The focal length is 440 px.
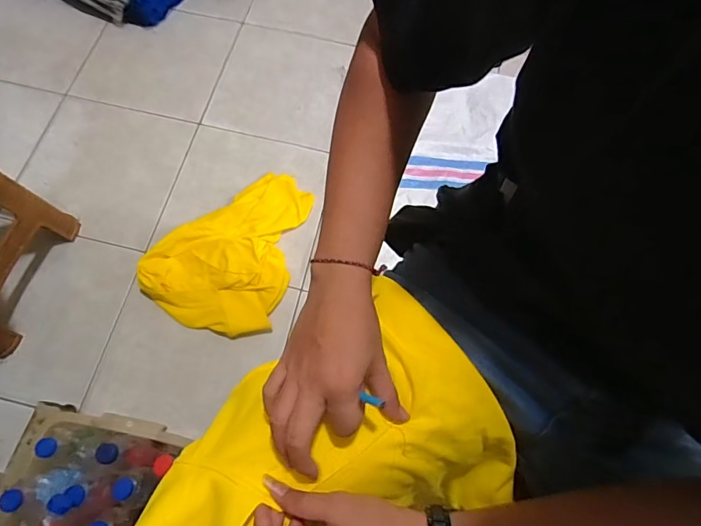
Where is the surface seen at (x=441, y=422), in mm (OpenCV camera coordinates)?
(82, 146, 412)

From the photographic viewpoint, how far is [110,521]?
0.665 meters

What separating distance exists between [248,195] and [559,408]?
85.5 cm

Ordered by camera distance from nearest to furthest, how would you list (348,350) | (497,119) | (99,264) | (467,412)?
(348,350)
(467,412)
(99,264)
(497,119)

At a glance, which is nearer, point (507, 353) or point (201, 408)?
point (507, 353)

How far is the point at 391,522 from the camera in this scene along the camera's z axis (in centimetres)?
35.5

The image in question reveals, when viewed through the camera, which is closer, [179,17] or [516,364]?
[516,364]

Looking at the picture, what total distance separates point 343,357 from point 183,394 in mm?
717

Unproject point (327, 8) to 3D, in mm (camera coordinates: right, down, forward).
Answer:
(-73, -770, 1342)

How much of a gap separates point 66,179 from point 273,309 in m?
0.623

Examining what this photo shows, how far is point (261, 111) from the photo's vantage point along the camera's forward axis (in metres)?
1.193

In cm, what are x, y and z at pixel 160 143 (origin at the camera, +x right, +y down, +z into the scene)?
(-50.1, -31.5, 114.2)

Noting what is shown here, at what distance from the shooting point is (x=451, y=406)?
0.416m

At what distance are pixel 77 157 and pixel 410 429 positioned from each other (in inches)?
43.65

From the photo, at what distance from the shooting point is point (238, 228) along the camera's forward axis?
1.049 meters

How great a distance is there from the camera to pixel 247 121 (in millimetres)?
1179

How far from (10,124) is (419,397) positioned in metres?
1.258

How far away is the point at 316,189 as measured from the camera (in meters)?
1.127

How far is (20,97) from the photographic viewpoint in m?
1.129

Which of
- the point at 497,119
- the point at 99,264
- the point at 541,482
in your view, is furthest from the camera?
the point at 497,119

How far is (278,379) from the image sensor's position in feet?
1.287

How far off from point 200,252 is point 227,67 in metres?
0.556
